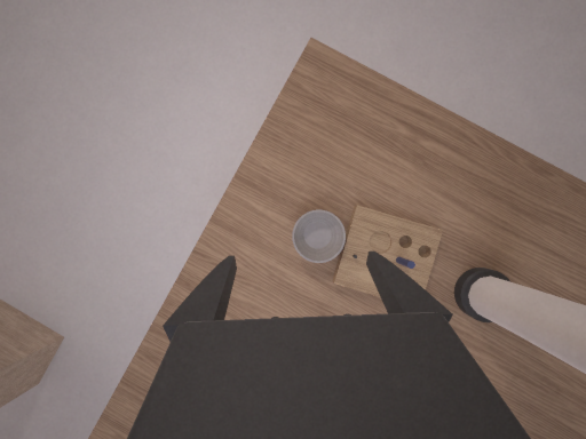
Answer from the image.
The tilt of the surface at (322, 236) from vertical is 90°.
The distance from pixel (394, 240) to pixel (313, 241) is 5 inches.
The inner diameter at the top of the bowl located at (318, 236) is 3 inches.
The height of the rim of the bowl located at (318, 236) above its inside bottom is 1 inch.
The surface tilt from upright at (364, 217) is 90°.
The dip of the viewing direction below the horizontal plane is 88°.
